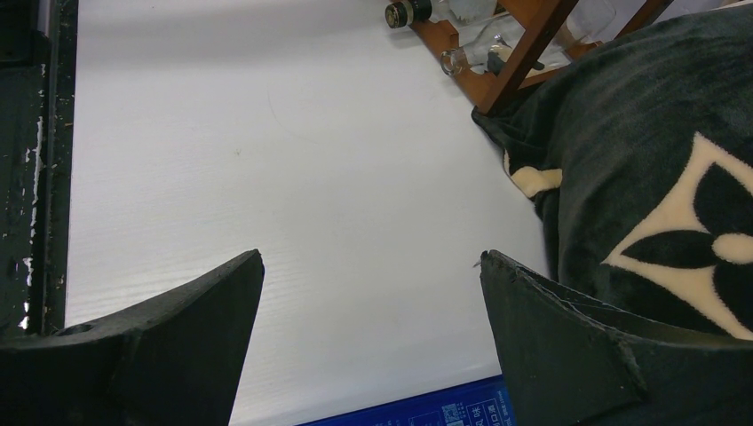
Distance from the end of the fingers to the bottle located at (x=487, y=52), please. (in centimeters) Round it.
roughly 43 centimeters
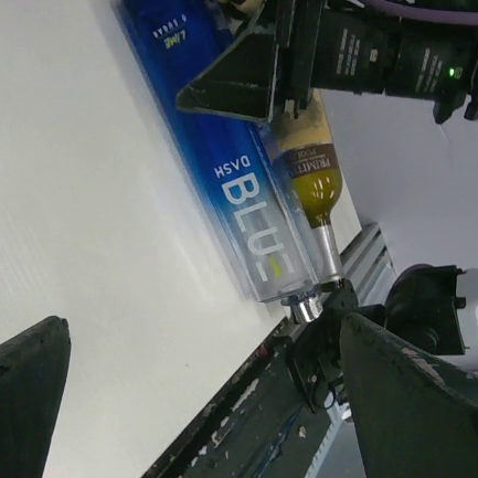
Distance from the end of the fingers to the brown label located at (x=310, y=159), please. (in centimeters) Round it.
roughly 37 centimeters
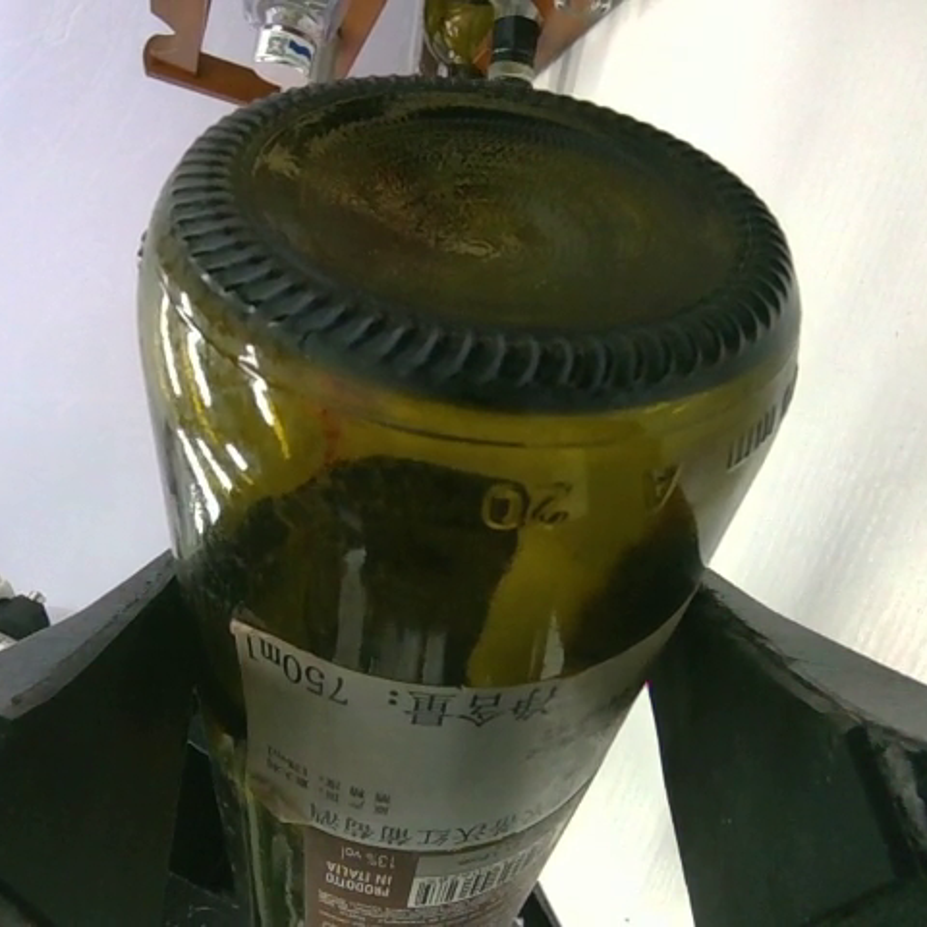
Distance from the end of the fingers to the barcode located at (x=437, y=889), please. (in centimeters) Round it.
roughly 5 centimeters
